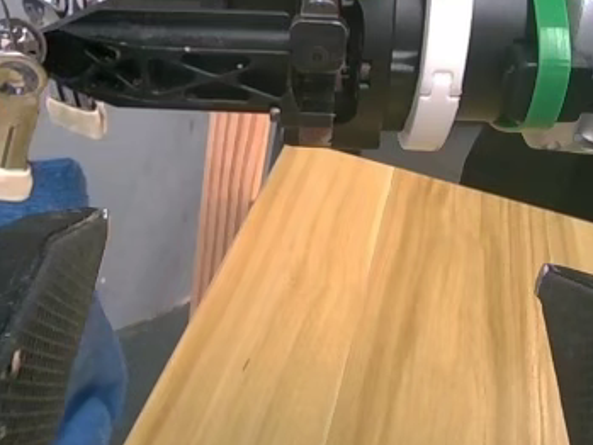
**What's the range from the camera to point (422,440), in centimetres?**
Roughly 37.3 centimetres from the viewpoint.

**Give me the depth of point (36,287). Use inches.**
About 2.9 inches from the camera.

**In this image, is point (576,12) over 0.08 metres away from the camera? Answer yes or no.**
yes

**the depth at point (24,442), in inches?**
I'd say 2.8 inches.

